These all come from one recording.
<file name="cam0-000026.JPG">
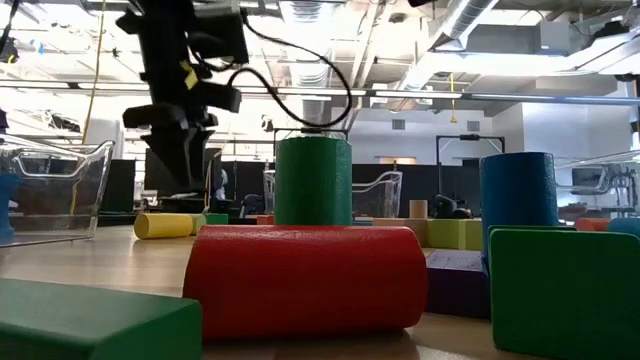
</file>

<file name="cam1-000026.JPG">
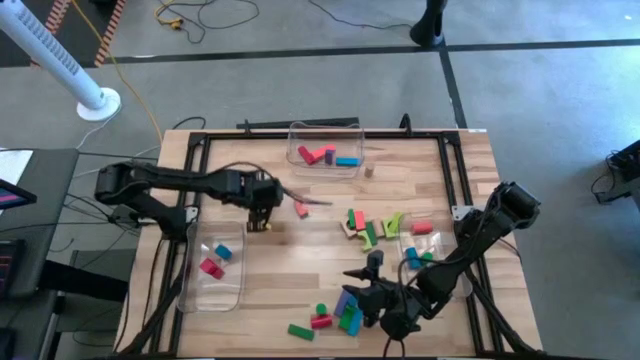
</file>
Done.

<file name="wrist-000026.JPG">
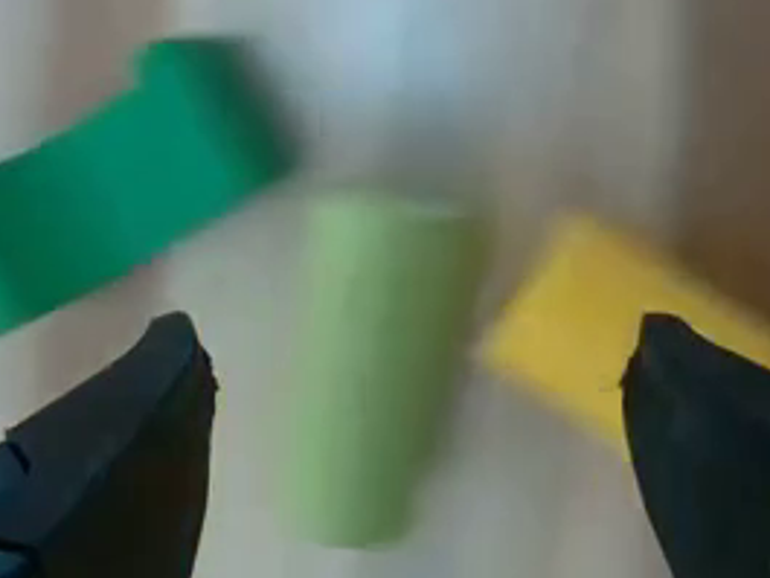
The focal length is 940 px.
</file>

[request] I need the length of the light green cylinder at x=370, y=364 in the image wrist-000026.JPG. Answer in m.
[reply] 0.061 m
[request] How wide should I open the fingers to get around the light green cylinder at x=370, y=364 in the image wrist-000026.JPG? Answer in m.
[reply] 0.027 m
